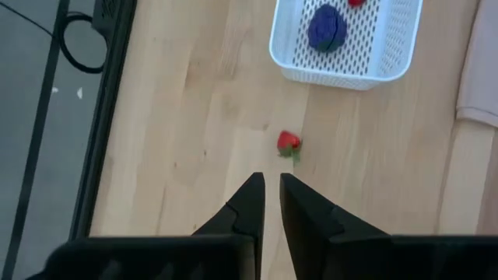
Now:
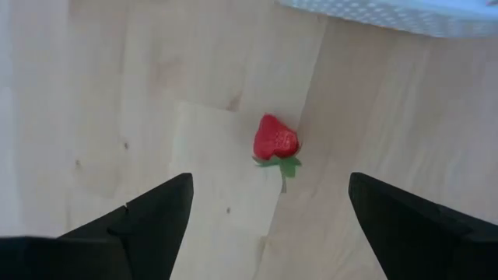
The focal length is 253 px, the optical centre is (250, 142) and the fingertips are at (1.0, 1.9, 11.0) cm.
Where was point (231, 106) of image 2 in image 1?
[263, 128]
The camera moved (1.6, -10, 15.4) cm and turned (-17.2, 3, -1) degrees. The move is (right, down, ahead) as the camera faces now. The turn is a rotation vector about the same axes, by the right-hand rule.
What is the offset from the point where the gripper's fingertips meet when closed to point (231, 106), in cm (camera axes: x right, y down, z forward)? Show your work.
In image 1: (263, 128)
Lens distortion: small
With the camera's turn undone = (263, 128) rotated by (17.2, -3, 1) degrees = (251, 48)
Disparity in y = 48 - 106 = -58 px
Pixels from centre = 48 - 142 = -94 px
Depth = (focal length · move down - pixels from centre · move ahead) / disparity = (253 · (-10) - (-94) · 15.4) / (-58) = (-2530 - (-1447.6)) / (-58) = -1082.4 / (-58) = 18.7 cm
Right of the camera = (x - centre x) · depth / focal length = (231 - 250) · 18.7 / 253 = -1.4 cm
Down from the camera = (y - centre y) · depth / focal length = (106 - 142) · 18.7 / 253 = -2.7 cm
From the fingertips = (right, down, depth) - fingertips = (-1.4, -2.7, 18.7) - (1.0, 1.9, 11.0) = (-2.4, -4.6, 7.7) cm
Between the fingers? no
